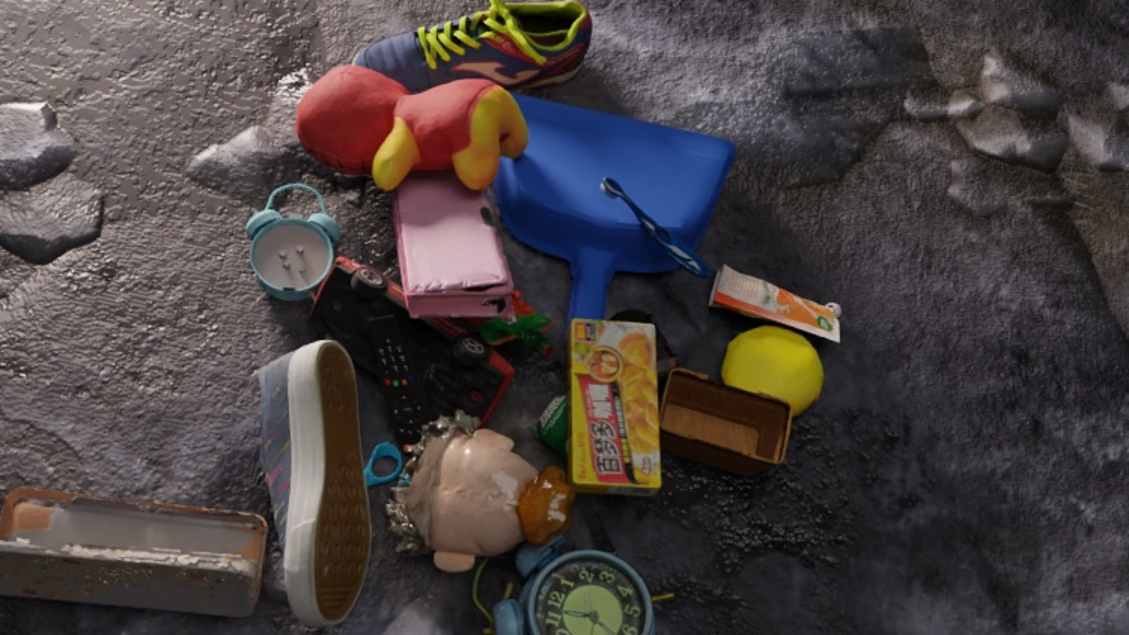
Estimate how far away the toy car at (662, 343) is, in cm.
126.1
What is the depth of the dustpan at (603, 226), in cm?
129.5
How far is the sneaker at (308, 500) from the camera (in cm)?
114.1
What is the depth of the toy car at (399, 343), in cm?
121.2
